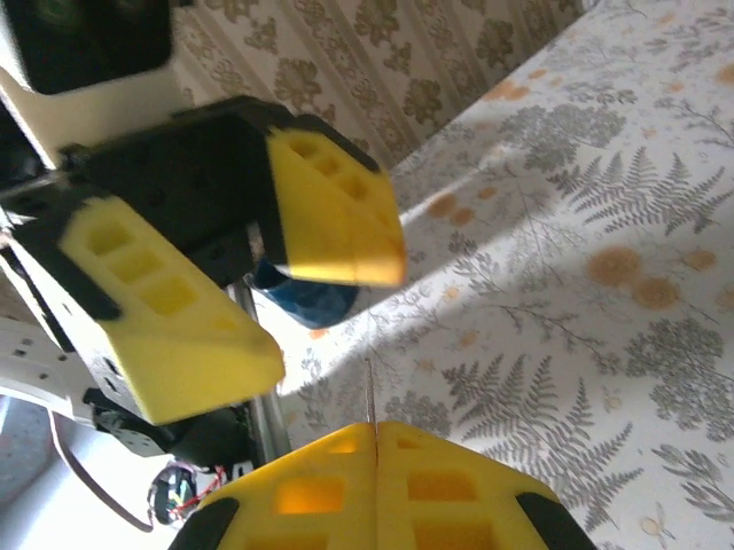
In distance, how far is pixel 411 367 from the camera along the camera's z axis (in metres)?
0.404

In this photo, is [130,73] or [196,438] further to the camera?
[196,438]

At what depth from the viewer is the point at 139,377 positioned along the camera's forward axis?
0.327ft

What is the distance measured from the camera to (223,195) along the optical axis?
167 millimetres

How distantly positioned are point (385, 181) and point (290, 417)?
0.353m

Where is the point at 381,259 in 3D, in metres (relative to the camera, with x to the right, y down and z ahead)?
(0.003, -0.005, 0.139)

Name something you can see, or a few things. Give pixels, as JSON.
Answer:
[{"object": "key", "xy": [369, 395]}]

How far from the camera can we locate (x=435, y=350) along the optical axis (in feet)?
1.319

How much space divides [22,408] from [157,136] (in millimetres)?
637

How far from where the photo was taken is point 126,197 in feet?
0.455

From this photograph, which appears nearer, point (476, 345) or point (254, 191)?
point (254, 191)

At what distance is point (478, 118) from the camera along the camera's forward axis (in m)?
0.605

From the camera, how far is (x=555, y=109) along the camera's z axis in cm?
52.5

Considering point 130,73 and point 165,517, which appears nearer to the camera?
point 130,73

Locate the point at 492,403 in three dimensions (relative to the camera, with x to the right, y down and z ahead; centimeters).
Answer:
(9.3, 9.9, 34.1)

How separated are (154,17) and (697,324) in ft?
1.132

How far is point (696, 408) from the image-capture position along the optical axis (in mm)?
267

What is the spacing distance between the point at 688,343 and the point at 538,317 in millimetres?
104
